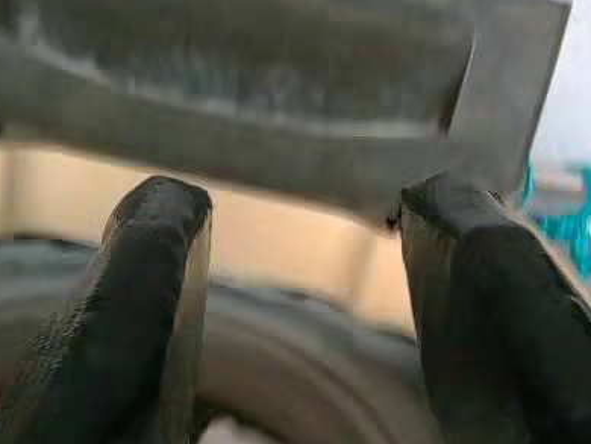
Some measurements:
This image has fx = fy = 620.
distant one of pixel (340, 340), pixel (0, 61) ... Pixel (340, 340)
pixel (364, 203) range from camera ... 42.0 cm
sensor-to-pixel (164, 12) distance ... 38.6 cm
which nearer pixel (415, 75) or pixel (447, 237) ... Pixel (447, 237)
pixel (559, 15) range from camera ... 39.0 cm
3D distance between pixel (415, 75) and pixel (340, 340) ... 19.3 cm
